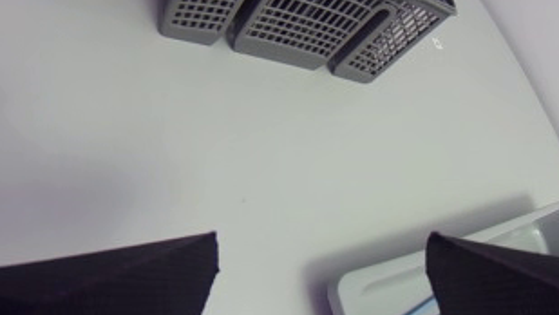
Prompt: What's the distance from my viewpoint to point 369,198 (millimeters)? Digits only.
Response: 333

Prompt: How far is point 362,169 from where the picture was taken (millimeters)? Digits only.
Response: 343

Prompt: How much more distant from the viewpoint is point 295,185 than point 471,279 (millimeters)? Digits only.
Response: 223

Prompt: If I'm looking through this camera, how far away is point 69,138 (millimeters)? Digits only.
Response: 237

